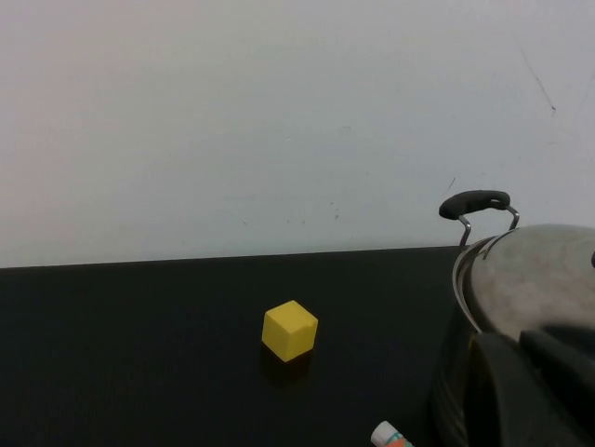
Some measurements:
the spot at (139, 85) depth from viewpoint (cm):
55.2
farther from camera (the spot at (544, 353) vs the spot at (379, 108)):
spot at (379, 108)
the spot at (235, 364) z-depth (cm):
51.6
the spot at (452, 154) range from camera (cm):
70.0
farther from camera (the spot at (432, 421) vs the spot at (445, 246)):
spot at (445, 246)
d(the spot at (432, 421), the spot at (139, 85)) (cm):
41.2
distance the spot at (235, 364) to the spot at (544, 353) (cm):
43.8
